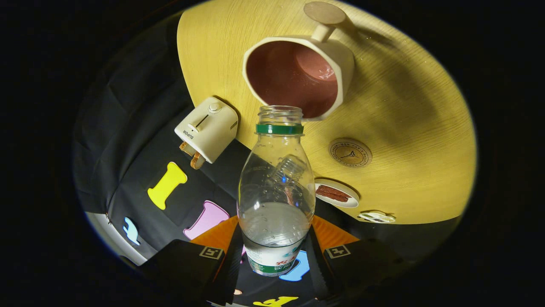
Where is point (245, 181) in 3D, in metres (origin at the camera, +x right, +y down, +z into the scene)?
(-0.021, 0.018, 0.095)

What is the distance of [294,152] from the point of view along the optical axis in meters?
0.092

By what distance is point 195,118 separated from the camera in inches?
12.58

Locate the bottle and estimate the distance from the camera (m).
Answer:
(276,179), 0.087 m

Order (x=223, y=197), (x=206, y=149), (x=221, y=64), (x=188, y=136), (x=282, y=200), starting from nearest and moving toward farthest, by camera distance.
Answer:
(x=282, y=200), (x=221, y=64), (x=188, y=136), (x=206, y=149), (x=223, y=197)

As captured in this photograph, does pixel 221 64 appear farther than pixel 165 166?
No

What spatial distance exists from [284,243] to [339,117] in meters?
0.217

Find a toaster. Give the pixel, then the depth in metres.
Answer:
[207, 128], 0.325 metres

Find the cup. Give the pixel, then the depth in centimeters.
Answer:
(298, 76), 14.5 centimeters

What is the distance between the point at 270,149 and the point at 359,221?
2.862 feet

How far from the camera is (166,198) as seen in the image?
54.9 cm

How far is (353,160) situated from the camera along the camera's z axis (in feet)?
0.920

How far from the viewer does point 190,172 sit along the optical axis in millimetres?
611

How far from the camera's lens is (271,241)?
0.286ft

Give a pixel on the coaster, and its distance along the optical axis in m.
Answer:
[350,152], 0.266 m

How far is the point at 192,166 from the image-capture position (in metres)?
0.384

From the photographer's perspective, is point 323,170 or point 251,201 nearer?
point 251,201

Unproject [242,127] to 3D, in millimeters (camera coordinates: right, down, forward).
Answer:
(-118, -131, 478)

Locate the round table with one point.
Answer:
[417, 128]

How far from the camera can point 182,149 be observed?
361 millimetres

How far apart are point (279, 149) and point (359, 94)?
0.153 metres

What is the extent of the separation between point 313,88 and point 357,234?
2.958 ft
